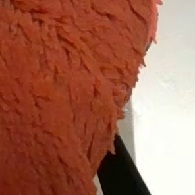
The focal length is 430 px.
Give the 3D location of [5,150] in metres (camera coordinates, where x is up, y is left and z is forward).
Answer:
(-0.008, 0.014, 0.065)

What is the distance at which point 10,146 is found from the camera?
0.07 metres

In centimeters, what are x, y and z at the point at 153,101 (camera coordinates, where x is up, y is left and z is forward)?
(-0.2, -3.1, 26.3)

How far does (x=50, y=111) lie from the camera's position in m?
0.07

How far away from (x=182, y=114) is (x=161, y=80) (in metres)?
0.02

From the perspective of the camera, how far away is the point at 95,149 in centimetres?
7.8

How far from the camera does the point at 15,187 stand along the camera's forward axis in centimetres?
6.4

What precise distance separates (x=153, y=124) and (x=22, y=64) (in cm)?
19.5

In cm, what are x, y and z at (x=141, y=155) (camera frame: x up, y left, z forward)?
(-3.3, -2.4, 25.3)

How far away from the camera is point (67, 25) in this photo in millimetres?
77

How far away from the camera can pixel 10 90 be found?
0.224 ft

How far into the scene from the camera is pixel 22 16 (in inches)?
2.91

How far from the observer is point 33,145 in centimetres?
6.7

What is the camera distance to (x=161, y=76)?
0.27 m

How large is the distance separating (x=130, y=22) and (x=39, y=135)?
0.106ft
